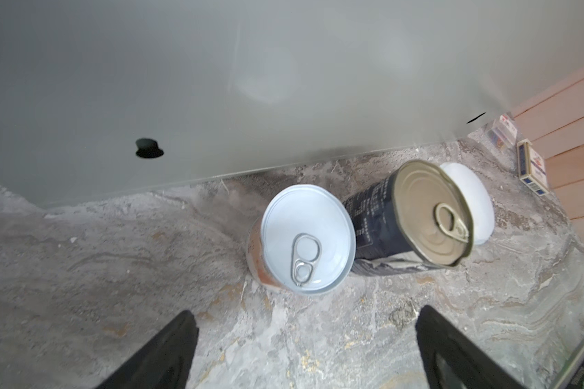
Operator: how far away is the white-lidded can at (299, 254) from the camera in this shot
Use m. No need to be exact.
Robot: 0.16 metres.
Operator: need width of the silver-lidded can at (410, 214)
Use m. No need to be exact.
Robot: 0.09 metres.
Operator: Let me know the depth of the silver-lidded can at (410, 214). Use m. No need to be exact.
Robot: 0.16 metres.
